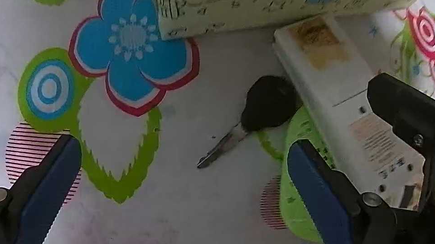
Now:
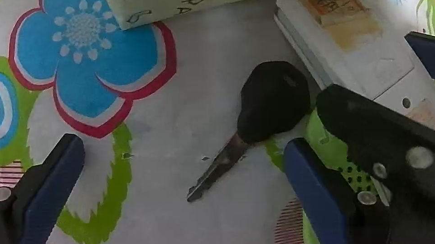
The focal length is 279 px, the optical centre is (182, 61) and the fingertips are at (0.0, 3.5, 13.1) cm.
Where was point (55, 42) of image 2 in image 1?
[110, 43]
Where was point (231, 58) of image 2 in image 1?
[239, 69]
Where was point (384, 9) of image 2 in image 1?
[358, 43]
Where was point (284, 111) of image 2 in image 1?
[275, 113]
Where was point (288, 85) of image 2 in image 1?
[280, 94]
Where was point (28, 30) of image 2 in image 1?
[88, 32]
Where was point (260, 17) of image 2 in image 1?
[262, 42]
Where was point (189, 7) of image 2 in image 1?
[212, 28]
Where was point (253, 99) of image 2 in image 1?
[254, 100]
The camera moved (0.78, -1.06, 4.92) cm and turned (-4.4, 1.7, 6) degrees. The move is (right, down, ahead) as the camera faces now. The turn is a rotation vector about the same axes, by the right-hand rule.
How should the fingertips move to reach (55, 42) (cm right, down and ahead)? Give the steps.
Match in image 1: (110, 43)
Lens distortion: too large to triangulate
Estimated depth ≈ 12.7 cm
Right of the camera ≈ -6.3 cm
Down from the camera ≈ -1.0 cm
From the fingertips = (right, down, depth) - fingertips = (-6.3, -1.0, 12.7) - (0.0, 3.5, 13.1) = (-6.3, -4.5, -0.4) cm
If I closed now, would that point be between the fingertips? no
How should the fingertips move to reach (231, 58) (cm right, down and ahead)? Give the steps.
Match in image 1: (239, 69)
Lens distortion: small
Without the rotation = (239, 69) rotated by (4.4, -1.7, -6) degrees = (230, 42)
Parallax in y = 42 - 58 = -16 px
Pixels from centre = 42 - 61 = -19 px
Depth = (focal length × move down - pixels from centre × move ahead) / parallax = (279 × (-1.06) - (-19) × 4.92) / (-16) = (-295.74 - (-93.48)) / (-16) = -202.26 / (-16) = 12.6 cm
Right of the camera = (x - centre x) × depth / focal length = (231 - 182) × 12.6 / 279 = 2.2 cm
Down from the camera = (y - centre y) × depth / focal length = (58 - 61) × 12.6 / 279 = -0.1 cm
From the fingertips = (right, down, depth) - fingertips = (2.2, -0.1, 12.6) - (0.0, 3.5, 13.1) = (2.2, -3.6, -0.5) cm
If I closed now, would that point be between the fingertips? no
